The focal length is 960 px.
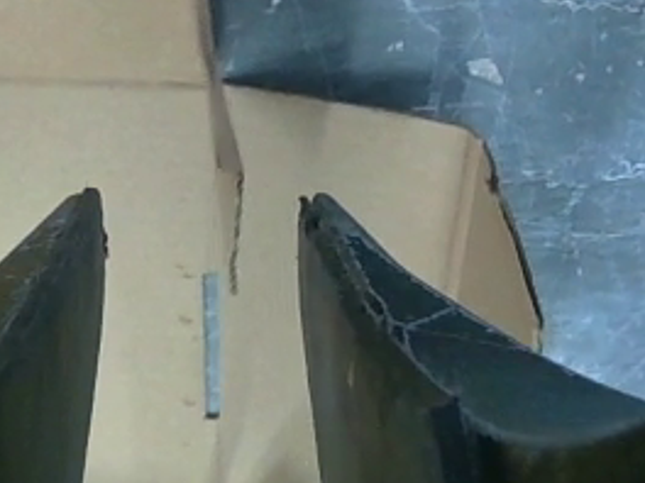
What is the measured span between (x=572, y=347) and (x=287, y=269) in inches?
3.35

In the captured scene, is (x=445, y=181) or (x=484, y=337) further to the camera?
(x=445, y=181)

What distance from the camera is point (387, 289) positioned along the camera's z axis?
107 millimetres

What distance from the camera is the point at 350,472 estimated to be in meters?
0.103

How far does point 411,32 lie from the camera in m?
0.217

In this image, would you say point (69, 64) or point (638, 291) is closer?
point (69, 64)

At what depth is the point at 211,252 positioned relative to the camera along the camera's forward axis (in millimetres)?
256

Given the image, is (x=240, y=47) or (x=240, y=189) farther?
(x=240, y=189)

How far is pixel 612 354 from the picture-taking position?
28.5 cm

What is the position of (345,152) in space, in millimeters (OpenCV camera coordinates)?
(5, -22, 237)

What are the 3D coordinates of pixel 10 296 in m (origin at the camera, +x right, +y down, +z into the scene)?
(-0.033, 0.006, 0.099)

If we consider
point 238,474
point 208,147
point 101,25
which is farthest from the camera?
point 238,474

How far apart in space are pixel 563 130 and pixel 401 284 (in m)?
0.140

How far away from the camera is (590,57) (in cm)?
22.3

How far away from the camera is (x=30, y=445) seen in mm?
88

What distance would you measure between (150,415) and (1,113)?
0.368 ft

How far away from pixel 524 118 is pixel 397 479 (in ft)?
0.544

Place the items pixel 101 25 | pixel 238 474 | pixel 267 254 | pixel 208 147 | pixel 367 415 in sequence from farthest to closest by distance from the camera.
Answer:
1. pixel 238 474
2. pixel 267 254
3. pixel 208 147
4. pixel 101 25
5. pixel 367 415

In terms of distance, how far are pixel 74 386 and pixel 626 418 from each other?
0.067 m

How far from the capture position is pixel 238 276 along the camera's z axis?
0.262 m

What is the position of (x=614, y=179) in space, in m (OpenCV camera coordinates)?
(0.072, -0.016, 0.246)

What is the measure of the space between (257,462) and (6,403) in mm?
240

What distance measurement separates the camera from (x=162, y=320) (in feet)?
0.889
